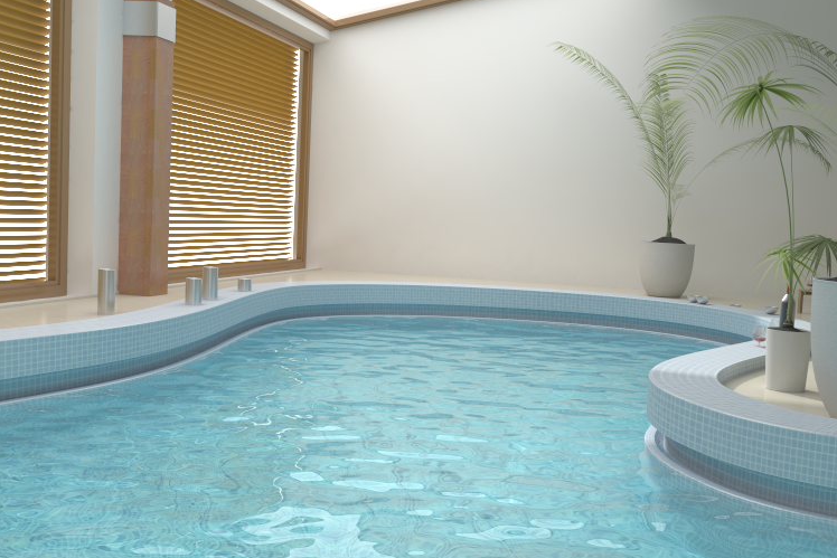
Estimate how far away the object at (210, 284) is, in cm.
769.3
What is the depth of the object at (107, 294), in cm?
706.7
